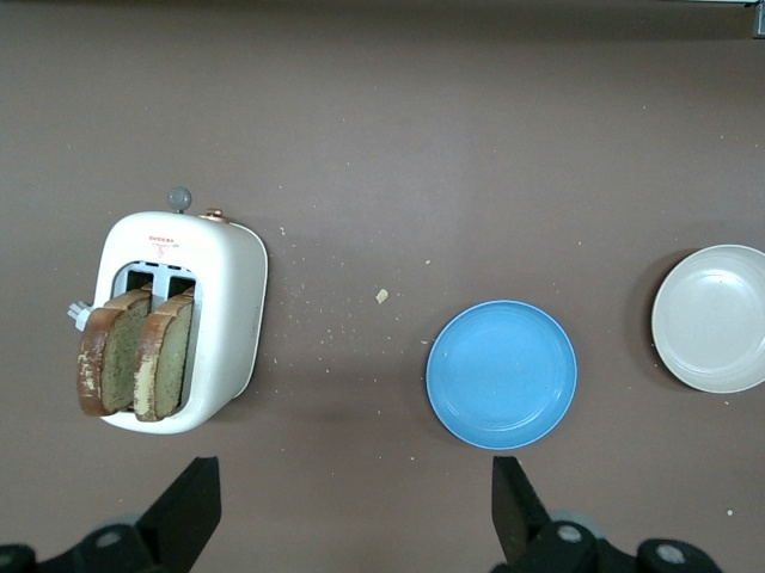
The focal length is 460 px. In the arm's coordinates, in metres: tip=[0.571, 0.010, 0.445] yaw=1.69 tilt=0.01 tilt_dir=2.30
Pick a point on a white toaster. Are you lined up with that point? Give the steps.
White toaster: pixel (176, 251)
Going straight down, the gripper lands at: (376, 310)
Gap right in the picture ≈ -0.190 m
Gap up in the picture ≈ 0.080 m
Picture right, in the arm's axes = (cos(yaw), sin(yaw)) = (cos(1.69), sin(1.69)) = (-0.119, 0.993)
Picture up, in the arm's axes = (-sin(yaw), cos(yaw)) = (-0.993, -0.119)
Move = gap right × picture right + gap up × picture up = -0.190 × (-0.119, 0.993) + 0.080 × (-0.993, -0.119) = (-0.057, -0.198) m
Target = tip + move = (0.571, 0.010) + (-0.057, -0.198) = (0.514, -0.188) m
Distance to move = √((-0.057)² + (-0.198)²) = 0.206 m
Lined up (within 0.02 m)? 0.206 ≥ 0.02, so no
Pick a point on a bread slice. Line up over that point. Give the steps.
Bread slice: pixel (163, 343)
Going straight down, the gripper lands at: (376, 310)
Gap right in the picture ≈ -0.179 m
Gap up in the picture ≈ 0.001 m
Picture right, in the arm's axes = (cos(yaw), sin(yaw)) = (cos(1.69), sin(1.69)) = (-0.119, 0.993)
Picture up, in the arm's axes = (-sin(yaw), cos(yaw)) = (-0.993, -0.119)
Move = gap right × picture right + gap up × picture up = -0.179 × (-0.119, 0.993) + 0.001 × (-0.993, -0.119) = (0.020, -0.178) m
Target = tip + move = (0.571, 0.010) + (0.020, -0.178) = (0.591, -0.168) m
Distance to move = √(0.020² + (-0.178)²) = 0.179 m
Lined up already (within 0.02 m)? 0.179 ≥ 0.02, so no
